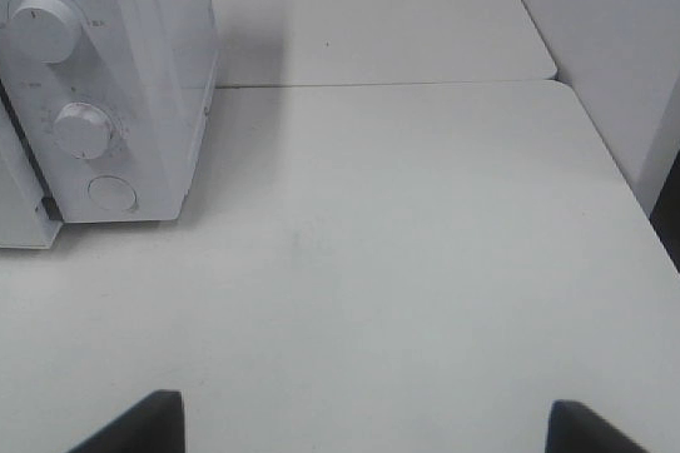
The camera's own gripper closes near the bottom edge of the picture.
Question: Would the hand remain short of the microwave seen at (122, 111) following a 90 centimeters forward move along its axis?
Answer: No.

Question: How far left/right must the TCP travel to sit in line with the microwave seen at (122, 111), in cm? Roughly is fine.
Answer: Just about 17 centimeters left.

